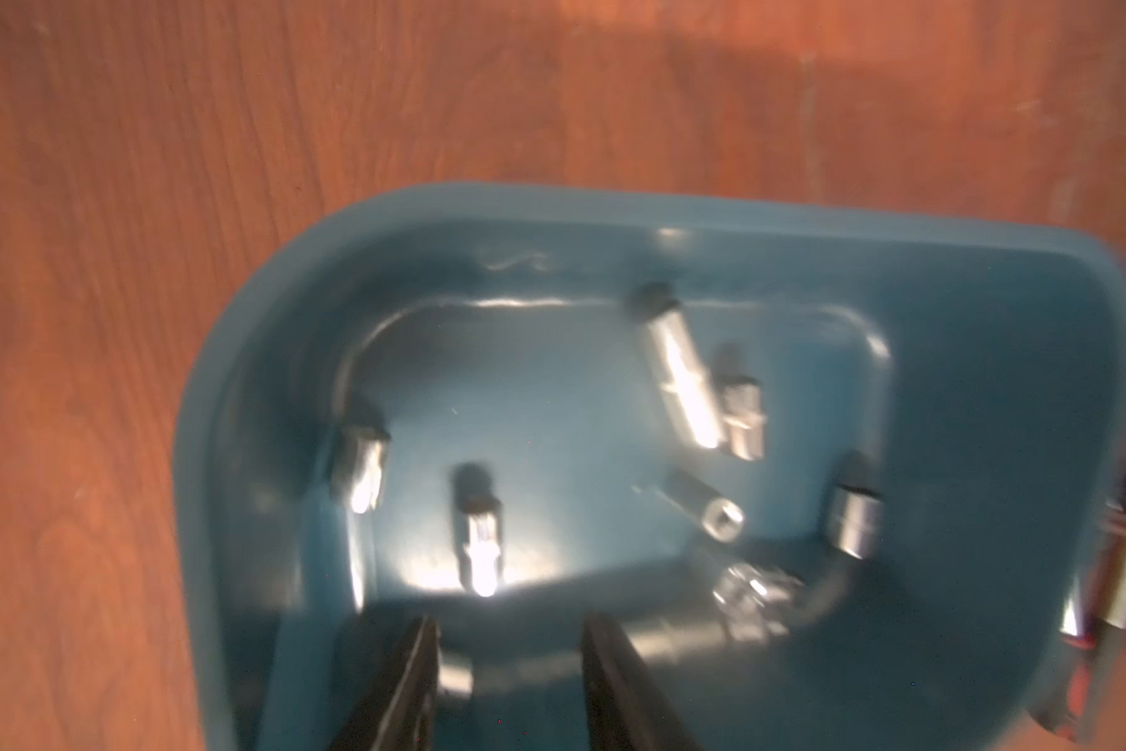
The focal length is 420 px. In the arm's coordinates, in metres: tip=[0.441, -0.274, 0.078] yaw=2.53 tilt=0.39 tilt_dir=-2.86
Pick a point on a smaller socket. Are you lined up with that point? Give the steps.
Smaller socket: at (357, 473)
Spot straight below the gripper: (475, 504)
Gap right in the image ≈ -0.037 m
Gap up in the image ≈ 0.019 m
Image right, in the arm's axes = (cos(yaw), sin(yaw)) = (cos(2.53), sin(2.53)) = (-0.819, 0.574)
Image up, in the arm's axes = (-sin(yaw), cos(yaw)) = (-0.574, -0.819)
Move = gap right · image right + gap up · image up = -0.037 · (-0.819, 0.574) + 0.019 · (-0.574, -0.819) = (0.019, -0.037) m
New position = tip + move = (0.441, -0.274) + (0.019, -0.037) = (0.460, -0.311) m
Length of the move = √(0.019² + (-0.037)²) = 0.042 m
Lined up (within 0.02 m)? 0.042 ≥ 0.02, so no
